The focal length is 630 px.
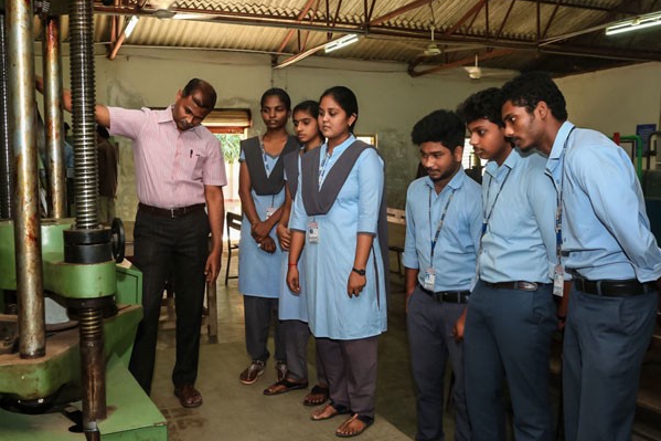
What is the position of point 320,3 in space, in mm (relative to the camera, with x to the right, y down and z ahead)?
(-148, -3191, 9268)

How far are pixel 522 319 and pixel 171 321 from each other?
3.80m

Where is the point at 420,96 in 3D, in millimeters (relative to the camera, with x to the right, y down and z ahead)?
(1800, -2462, 12553)

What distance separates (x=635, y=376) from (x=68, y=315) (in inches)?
67.8

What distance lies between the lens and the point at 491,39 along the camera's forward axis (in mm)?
10048

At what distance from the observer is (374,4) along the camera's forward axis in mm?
9104

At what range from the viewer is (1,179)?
179cm

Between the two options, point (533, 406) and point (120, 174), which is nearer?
point (533, 406)

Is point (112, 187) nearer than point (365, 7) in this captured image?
Yes

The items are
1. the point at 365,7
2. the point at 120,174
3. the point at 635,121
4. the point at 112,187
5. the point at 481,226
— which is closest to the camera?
the point at 481,226

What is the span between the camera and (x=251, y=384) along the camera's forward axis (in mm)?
3326

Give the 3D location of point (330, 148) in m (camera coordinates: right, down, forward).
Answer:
(0.00, -0.31, 2.76)

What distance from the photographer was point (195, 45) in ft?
33.9

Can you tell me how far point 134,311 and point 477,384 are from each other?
1.34 metres

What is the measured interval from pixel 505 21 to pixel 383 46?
7.78 ft

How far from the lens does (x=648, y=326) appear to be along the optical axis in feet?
6.74

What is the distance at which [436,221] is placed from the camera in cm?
264

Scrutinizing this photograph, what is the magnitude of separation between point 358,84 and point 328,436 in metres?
9.95

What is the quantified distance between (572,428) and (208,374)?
1987mm

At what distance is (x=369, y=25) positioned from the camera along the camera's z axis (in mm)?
8717

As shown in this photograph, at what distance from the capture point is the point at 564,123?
2.18 meters

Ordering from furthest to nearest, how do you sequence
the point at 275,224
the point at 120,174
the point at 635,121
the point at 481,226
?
the point at 635,121 > the point at 120,174 > the point at 275,224 > the point at 481,226

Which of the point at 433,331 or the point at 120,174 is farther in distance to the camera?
the point at 120,174
